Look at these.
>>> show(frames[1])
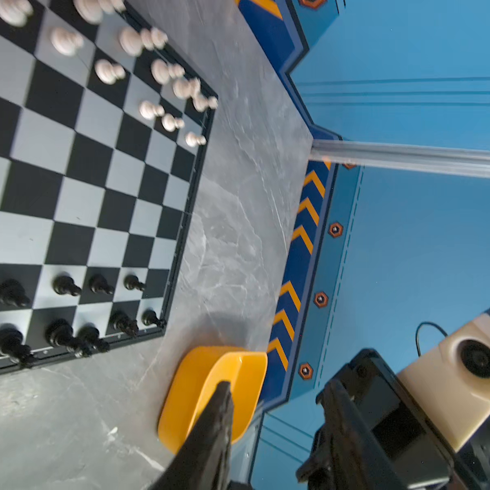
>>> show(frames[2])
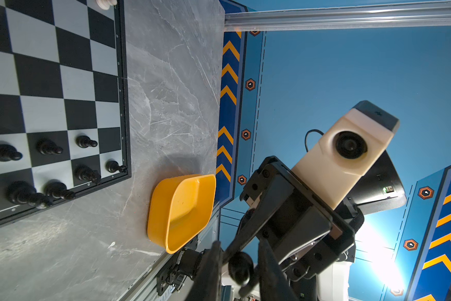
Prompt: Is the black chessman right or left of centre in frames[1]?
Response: Left

